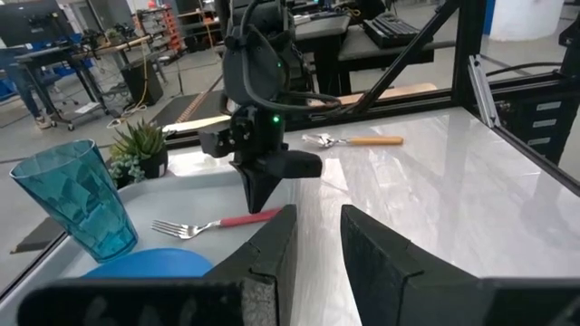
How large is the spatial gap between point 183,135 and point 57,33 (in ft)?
13.038

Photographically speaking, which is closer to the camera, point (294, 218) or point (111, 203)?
point (294, 218)

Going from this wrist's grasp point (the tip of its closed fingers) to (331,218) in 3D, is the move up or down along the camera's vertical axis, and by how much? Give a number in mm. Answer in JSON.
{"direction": "down", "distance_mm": 56}

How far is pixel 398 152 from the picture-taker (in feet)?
1.732

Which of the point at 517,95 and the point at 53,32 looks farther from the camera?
the point at 53,32

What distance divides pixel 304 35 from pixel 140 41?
159.19 inches

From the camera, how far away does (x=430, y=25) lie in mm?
581

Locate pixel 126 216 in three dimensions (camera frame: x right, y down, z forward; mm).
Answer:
(-238, 73, 418)

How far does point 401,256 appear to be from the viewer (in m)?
0.067

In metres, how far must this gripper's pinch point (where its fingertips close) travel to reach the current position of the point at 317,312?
0.243

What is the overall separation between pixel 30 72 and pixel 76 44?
611 mm

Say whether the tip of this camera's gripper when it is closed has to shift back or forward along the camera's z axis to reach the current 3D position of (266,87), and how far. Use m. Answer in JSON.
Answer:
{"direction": "forward", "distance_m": 0.210}

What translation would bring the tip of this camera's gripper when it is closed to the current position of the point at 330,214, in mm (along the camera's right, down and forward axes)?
(44, 50, 315)

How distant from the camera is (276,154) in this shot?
0.366m

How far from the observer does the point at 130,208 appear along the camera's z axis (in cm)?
50.2

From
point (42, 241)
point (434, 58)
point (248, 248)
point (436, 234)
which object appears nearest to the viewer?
point (248, 248)

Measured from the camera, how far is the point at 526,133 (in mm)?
655

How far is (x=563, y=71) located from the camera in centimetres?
61.6

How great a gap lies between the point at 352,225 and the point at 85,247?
0.425 meters

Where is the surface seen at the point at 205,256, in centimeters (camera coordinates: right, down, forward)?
(-11.8, 12.2, 39.5)

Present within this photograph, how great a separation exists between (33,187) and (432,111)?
27.29 inches

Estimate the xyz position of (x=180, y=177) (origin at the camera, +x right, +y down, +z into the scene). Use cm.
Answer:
(-19.5, 1.9, 51.2)

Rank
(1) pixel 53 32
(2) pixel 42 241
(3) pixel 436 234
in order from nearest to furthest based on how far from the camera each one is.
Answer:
(3) pixel 436 234
(2) pixel 42 241
(1) pixel 53 32

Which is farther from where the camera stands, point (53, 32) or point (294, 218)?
point (53, 32)

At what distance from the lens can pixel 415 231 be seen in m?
0.372

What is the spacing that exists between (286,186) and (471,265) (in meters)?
0.274

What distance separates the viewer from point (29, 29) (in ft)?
10.697
